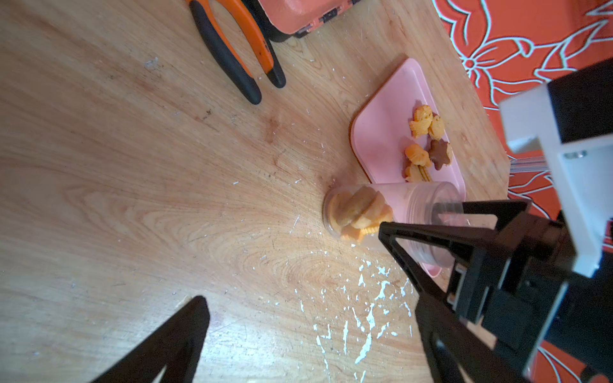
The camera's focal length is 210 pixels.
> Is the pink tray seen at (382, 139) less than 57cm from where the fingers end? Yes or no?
yes
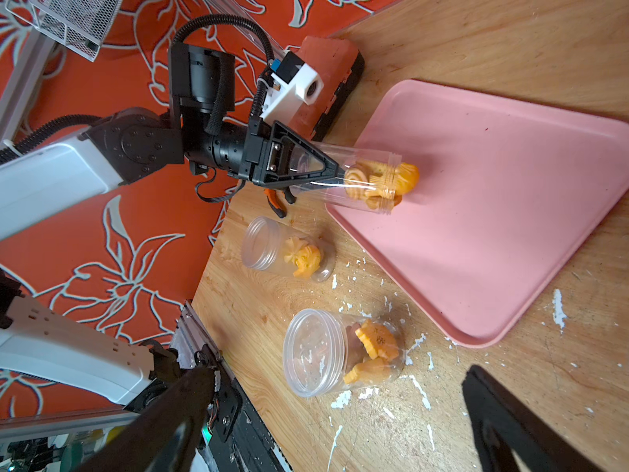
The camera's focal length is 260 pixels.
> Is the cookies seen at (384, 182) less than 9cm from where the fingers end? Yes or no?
no
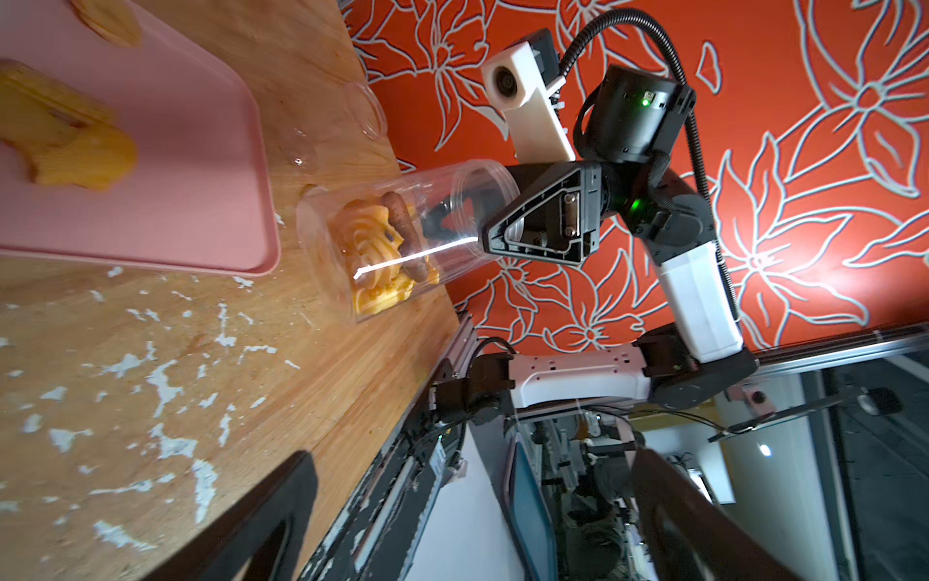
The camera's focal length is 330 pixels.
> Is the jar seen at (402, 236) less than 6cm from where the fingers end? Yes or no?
no
